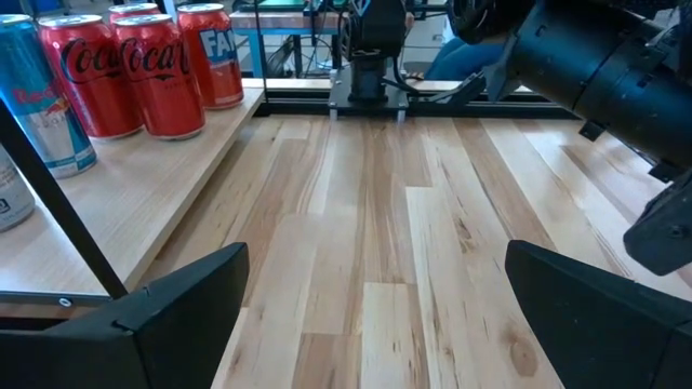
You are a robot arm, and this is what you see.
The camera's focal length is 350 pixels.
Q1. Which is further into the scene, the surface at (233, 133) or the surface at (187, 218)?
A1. the surface at (233, 133)

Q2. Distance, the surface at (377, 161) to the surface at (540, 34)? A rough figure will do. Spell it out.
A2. twenty-seven centimetres

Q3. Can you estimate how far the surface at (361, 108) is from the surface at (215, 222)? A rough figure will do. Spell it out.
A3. twenty-nine centimetres

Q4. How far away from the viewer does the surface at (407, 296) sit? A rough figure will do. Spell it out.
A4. twenty-eight centimetres

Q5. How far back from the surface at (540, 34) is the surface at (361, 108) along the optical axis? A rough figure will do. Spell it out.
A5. thirty-five centimetres

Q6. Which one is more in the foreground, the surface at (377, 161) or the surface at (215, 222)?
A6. the surface at (215, 222)

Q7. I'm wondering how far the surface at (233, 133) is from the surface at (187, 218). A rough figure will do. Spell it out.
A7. twelve centimetres

